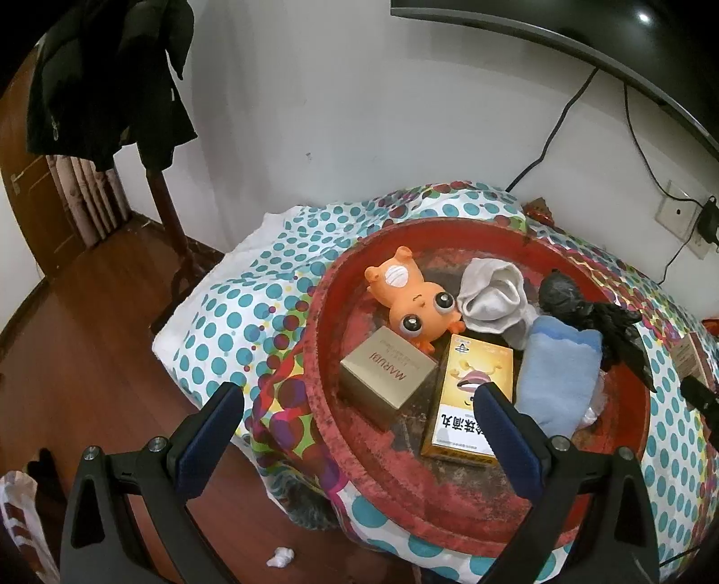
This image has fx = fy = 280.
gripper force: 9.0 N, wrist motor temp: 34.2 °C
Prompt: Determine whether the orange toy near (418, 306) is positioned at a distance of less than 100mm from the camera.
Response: no

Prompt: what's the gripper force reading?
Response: The gripper force reads 9.0 N.

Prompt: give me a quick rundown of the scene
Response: A round red basin sits on a surface covered with colorful dotted cloth, holding a big-eyed toy, a couple of boxes, some bunched fabric items and a black plastic bag. A dark screen hangs on the white wall above, and a dark jacket hangs on a wooden stand to the left. The floor is reddish-brown.

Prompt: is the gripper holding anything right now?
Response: No, the jaws are open with nothing gripped between them.

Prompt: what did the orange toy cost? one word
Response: Unknown

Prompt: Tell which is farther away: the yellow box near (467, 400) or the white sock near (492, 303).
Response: the white sock

